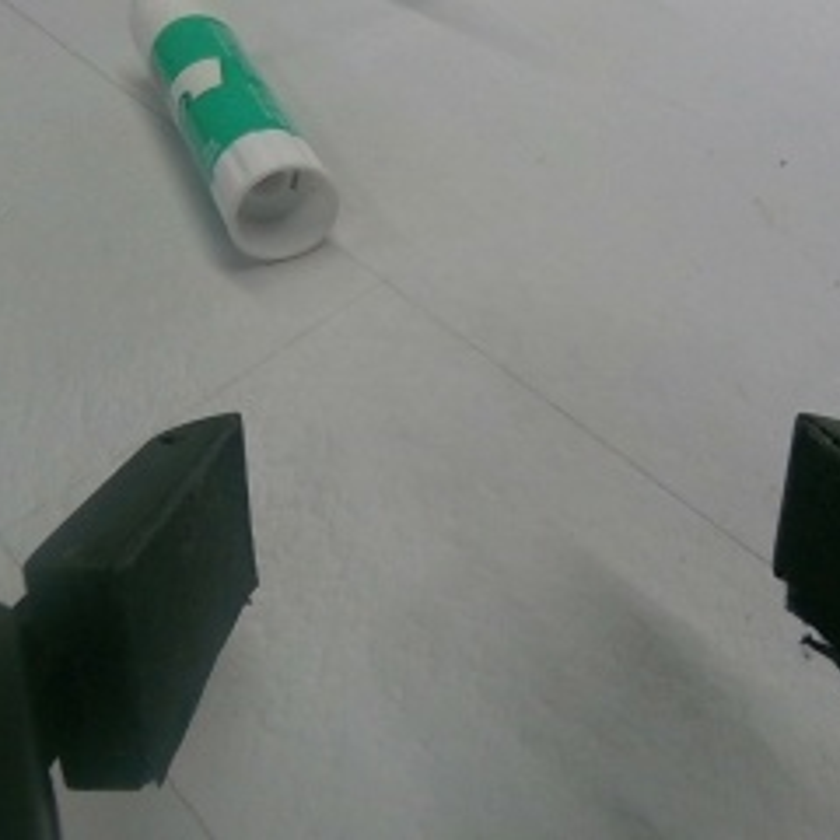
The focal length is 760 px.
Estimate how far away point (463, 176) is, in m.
0.195
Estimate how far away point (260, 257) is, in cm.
17.2
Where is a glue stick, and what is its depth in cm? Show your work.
Location: (274, 197)
Opposite edges: (189, 142), (274, 100)
Size in pixels = sqrt((274 - 189)^2 + (142 - 100)^2) = 95 px
Physical size: about 2.1 cm
Distance = focal length * physical size / size in pixels = 760 * 2.1 / 95 = 16.8 cm
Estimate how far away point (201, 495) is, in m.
0.081
